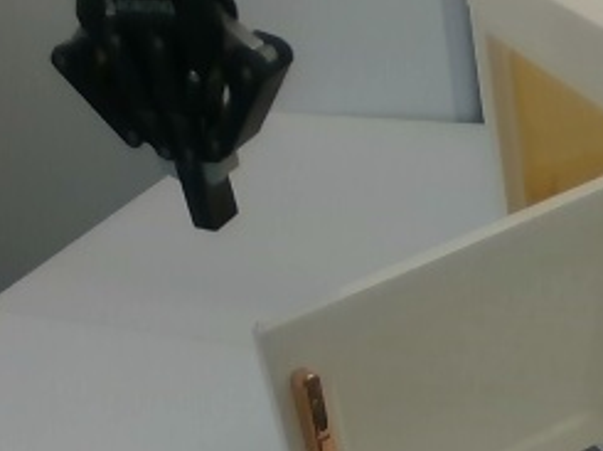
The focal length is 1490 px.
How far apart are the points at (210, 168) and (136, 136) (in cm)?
4.0
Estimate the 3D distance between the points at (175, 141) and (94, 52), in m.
0.057
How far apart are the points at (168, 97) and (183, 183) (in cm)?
5.0
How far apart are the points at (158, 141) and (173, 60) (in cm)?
5.4
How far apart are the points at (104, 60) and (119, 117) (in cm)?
2.7
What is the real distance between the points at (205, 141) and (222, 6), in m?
0.067
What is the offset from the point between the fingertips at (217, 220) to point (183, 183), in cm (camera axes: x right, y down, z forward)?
-1.4, -1.5, -1.9
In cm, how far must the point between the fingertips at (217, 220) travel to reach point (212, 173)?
3.3
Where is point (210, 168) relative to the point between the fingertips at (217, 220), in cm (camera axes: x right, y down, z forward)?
0.1, -2.0, -2.9
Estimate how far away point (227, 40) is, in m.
0.668
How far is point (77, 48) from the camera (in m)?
0.716
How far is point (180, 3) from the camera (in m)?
0.660
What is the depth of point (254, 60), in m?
0.659
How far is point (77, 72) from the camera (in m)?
0.716
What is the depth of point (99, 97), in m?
0.719
